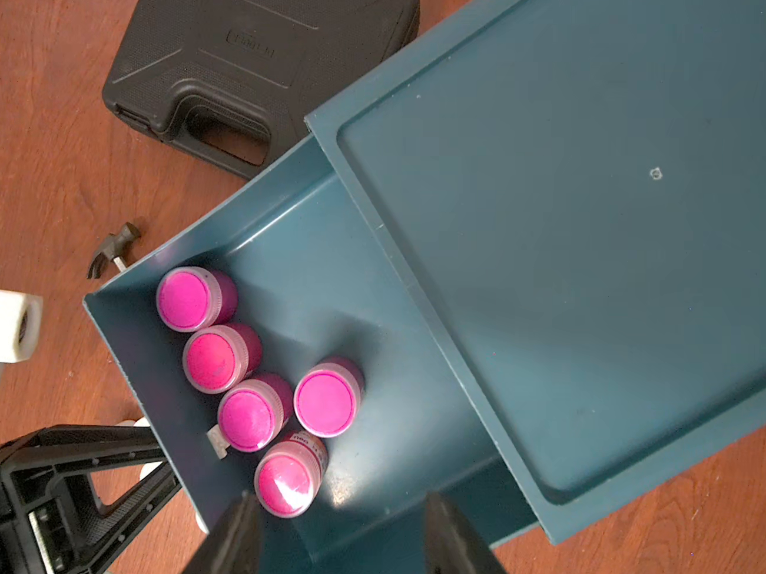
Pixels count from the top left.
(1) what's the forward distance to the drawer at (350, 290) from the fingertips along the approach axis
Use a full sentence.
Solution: In the gripper's forward direction, the gap from the tips to the drawer at (350, 290) measures 162mm.
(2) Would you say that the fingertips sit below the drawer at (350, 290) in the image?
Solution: Yes.
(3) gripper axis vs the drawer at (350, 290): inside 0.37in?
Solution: no
